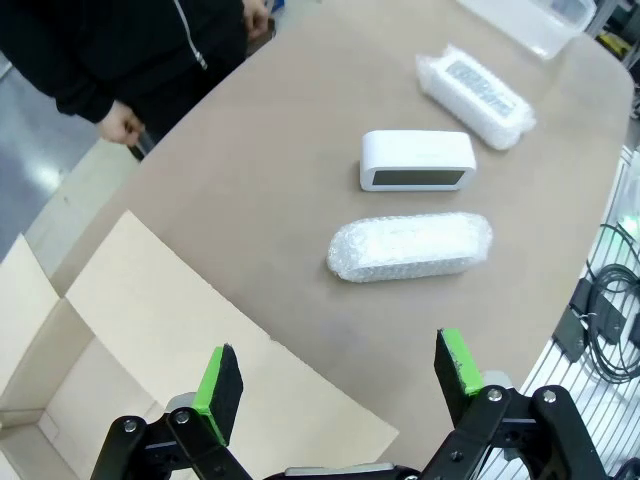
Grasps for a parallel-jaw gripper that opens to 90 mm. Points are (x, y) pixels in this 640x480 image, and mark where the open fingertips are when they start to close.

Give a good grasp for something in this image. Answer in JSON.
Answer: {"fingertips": [[403, 213], [417, 281]]}

